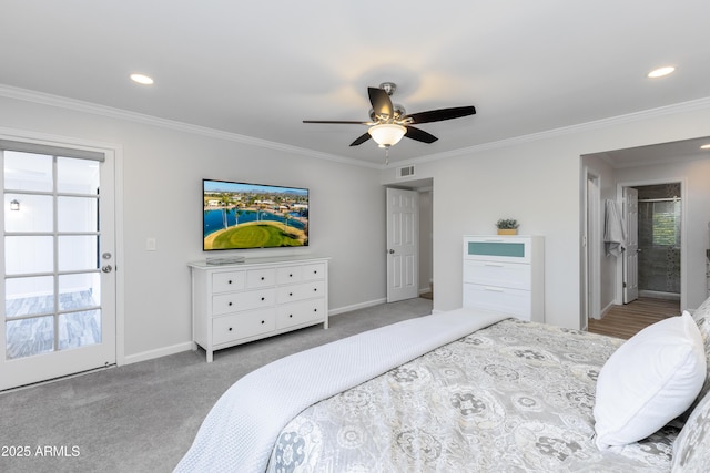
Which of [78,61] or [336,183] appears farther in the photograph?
[336,183]

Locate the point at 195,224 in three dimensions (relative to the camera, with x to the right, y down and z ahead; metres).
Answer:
(-1.70, -0.13, 3.47)

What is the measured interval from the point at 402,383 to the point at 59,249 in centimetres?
314

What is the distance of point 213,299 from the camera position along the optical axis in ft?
10.3

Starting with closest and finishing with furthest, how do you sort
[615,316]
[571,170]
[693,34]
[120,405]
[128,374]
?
[693,34], [120,405], [128,374], [571,170], [615,316]

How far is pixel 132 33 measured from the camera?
1.84 metres

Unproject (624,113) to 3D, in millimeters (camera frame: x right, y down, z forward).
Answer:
(2577, -1179, 3107)

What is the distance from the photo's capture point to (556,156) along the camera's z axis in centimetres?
361

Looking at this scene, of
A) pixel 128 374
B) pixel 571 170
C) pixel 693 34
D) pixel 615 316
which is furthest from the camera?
pixel 615 316

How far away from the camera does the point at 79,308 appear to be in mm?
2873

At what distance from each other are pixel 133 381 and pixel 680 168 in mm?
7187

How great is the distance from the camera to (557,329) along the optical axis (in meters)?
2.02

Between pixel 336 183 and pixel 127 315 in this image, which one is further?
pixel 336 183

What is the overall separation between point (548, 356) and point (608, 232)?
4.29 metres

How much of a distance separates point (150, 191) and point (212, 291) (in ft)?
3.83

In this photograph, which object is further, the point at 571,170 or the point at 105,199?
the point at 571,170

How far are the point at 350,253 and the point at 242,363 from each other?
237 centimetres

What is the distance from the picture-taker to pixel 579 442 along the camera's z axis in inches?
37.8

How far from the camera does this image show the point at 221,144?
365 cm

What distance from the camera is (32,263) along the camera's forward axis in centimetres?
268

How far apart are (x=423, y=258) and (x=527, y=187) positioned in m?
3.03

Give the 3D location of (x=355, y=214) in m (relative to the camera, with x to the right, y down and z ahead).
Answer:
(0.01, -0.35, 5.06)

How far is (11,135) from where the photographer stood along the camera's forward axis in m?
2.54
